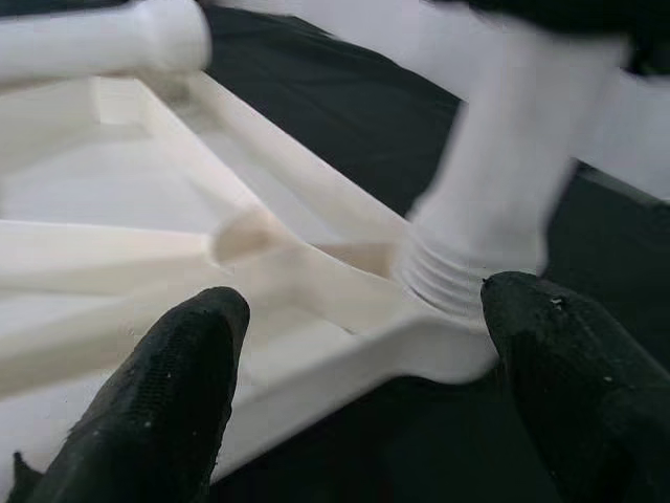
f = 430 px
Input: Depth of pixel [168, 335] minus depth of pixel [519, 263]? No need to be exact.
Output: Something like -8 centimeters.
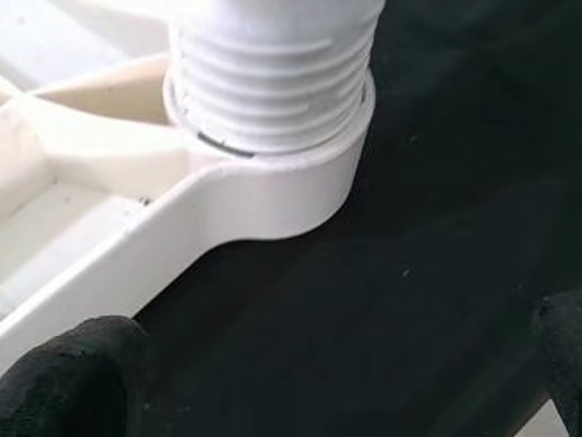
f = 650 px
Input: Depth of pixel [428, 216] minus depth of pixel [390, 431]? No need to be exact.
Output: Something like 4 centimeters.
